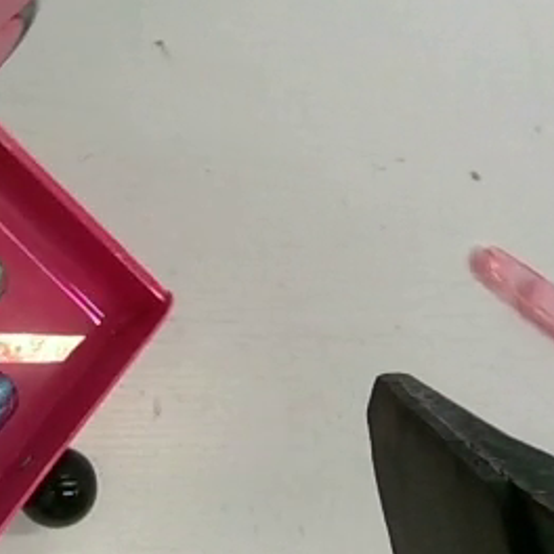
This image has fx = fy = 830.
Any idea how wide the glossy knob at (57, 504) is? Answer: 2.9 cm
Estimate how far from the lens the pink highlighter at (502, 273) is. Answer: 46.6 cm
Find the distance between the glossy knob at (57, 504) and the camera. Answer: 30.1 cm
